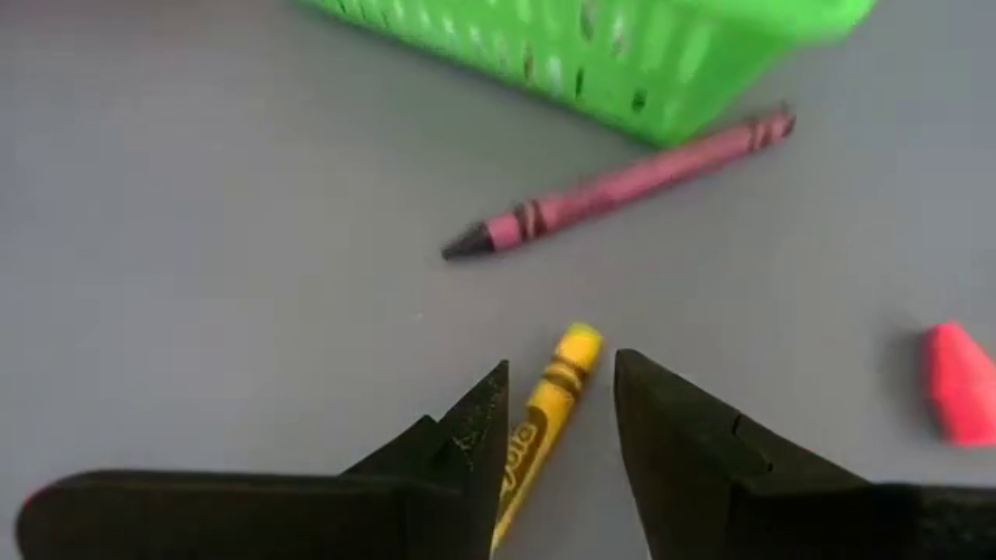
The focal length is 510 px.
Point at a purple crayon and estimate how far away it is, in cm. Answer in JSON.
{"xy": [624, 184], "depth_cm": 12.0}
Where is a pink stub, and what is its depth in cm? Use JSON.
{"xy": [957, 378], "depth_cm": 10.3}
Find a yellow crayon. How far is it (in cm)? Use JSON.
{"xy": [543, 420], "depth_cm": 10.5}
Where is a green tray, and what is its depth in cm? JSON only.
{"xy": [624, 56], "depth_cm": 9.9}
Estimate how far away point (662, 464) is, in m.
0.078
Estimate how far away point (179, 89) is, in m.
0.143
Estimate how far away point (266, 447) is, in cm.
11.4
